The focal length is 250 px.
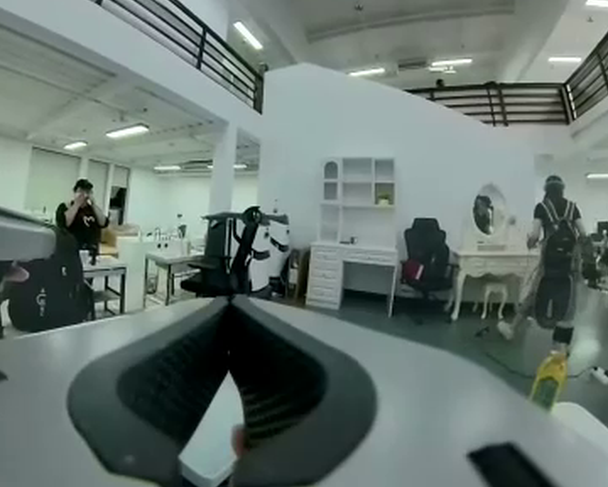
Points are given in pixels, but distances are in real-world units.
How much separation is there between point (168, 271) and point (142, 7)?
311.5 centimetres

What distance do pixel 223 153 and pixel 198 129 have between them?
4.020 feet

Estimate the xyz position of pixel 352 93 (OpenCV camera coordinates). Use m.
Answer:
(0.809, -2.135, 3.379)

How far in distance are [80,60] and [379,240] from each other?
426.7cm

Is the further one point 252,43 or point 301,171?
point 252,43

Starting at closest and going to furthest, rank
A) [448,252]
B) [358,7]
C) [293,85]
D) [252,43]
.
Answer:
[448,252] → [293,85] → [358,7] → [252,43]

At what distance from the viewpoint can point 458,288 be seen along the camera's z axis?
290.5 cm

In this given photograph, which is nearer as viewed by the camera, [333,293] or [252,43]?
[333,293]

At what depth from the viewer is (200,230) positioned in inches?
295.61

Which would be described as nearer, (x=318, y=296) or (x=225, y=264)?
(x=225, y=264)

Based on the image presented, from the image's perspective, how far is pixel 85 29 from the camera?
1.076 metres

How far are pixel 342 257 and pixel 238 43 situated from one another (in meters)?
5.924

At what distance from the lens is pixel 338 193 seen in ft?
11.353

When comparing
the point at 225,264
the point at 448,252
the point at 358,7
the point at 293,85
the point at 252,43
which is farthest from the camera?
the point at 252,43

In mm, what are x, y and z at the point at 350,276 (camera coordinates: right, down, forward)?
(644, 461, 3703)

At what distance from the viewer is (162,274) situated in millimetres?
3544

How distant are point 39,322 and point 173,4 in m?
3.565

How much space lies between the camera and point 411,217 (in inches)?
132.10

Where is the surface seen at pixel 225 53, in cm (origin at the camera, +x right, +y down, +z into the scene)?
(-136.4, -359.7, 377.6)

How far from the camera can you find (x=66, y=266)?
0.868 meters

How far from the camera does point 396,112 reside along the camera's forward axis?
325.9 centimetres

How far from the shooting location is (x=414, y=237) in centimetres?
324.1

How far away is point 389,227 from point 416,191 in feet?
1.898
